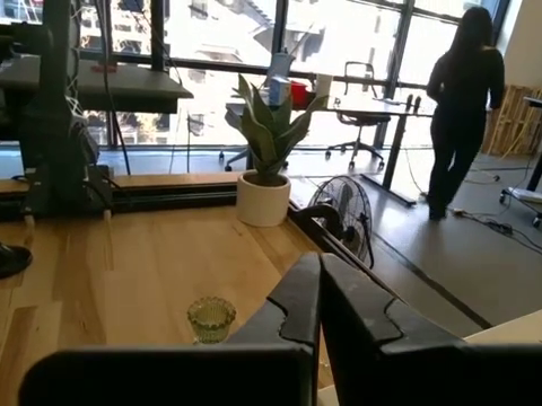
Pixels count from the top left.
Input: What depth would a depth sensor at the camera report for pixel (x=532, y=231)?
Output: ~2.88 m.
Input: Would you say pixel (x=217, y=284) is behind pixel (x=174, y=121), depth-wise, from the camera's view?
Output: No.
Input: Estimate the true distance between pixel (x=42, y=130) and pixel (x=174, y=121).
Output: ~3.16 m.
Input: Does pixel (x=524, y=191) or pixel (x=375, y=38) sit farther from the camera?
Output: Pixel (x=375, y=38).
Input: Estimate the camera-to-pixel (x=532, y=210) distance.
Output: ~3.28 m.
